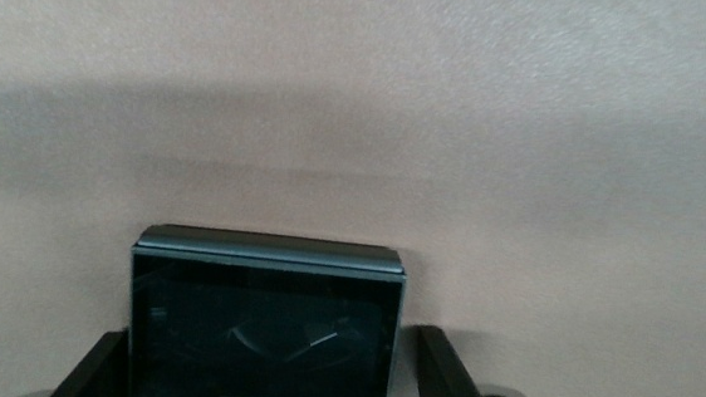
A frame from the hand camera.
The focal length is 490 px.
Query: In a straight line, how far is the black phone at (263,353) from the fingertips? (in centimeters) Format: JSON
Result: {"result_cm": 3.4}
